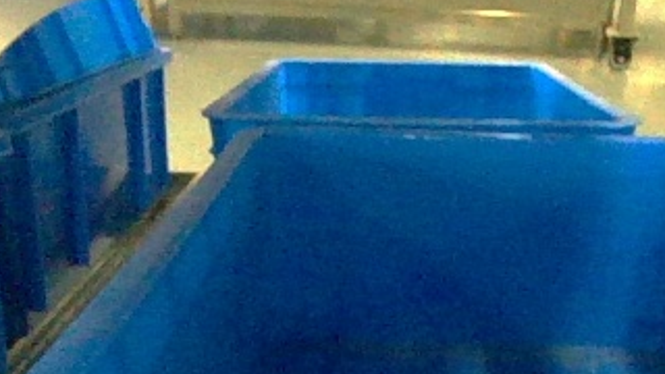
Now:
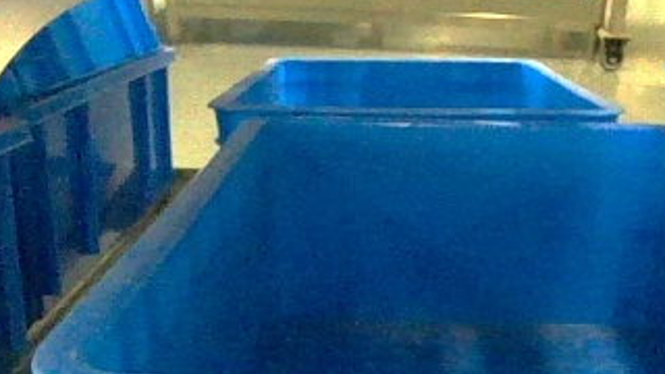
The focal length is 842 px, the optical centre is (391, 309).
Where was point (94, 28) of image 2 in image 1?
[84, 29]
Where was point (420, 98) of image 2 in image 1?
[425, 102]
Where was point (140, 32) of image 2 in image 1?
[135, 32]
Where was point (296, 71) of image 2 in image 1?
[296, 73]
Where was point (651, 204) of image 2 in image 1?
out of view
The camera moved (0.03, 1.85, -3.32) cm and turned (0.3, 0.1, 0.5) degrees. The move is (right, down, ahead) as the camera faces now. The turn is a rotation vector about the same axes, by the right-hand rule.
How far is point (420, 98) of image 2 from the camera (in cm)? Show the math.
Same point in image 1: (425, 102)
Lens distortion: small
Without the rotation = (425, 102) rotated by (-0.3, -0.1, -0.5) degrees = (422, 106)
Shift in y = 106 - 98 = 8 px, too small to triangulate
Depth ≈ 102.2 cm
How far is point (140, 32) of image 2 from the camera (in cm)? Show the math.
Same point in image 1: (135, 32)
Lens distortion: small
Without the rotation = (135, 32) rotated by (-0.3, -0.1, -0.5) degrees = (131, 39)
Shift in x = 131 - 140 = -9 px, too small to triangulate
Depth ≈ 91.9 cm
